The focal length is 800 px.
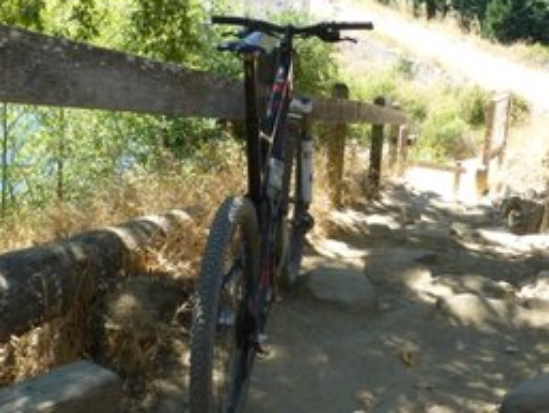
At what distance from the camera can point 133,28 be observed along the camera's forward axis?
10998 millimetres

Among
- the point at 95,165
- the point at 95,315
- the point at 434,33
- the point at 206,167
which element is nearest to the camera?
the point at 95,315

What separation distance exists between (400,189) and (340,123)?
4.30m

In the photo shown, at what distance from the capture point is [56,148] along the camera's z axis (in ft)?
36.0

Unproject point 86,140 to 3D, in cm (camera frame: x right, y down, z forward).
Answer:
(-267, -94, 1109)

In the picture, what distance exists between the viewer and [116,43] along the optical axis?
11.5m

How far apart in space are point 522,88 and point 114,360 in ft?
74.9

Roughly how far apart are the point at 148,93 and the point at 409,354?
205 cm

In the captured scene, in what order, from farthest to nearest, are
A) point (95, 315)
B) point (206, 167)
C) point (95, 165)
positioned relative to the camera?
point (95, 165), point (206, 167), point (95, 315)

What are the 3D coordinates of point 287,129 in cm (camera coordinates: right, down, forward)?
(6, -38, 388)

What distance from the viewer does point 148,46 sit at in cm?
1089

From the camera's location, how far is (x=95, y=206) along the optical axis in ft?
16.4

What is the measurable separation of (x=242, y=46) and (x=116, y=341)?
1.34 meters

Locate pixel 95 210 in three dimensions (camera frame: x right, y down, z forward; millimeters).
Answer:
(-1101, 25, 4842)

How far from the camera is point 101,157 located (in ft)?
36.5

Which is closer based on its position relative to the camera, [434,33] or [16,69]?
[16,69]

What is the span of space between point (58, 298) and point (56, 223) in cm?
158

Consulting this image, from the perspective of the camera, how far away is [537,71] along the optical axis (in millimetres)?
28116

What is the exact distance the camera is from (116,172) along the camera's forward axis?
10.3 meters

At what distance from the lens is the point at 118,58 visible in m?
2.46

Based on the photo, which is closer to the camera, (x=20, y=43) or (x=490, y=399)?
(x=20, y=43)

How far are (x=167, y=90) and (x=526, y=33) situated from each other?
36765mm

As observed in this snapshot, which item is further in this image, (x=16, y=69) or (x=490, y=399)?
(x=490, y=399)
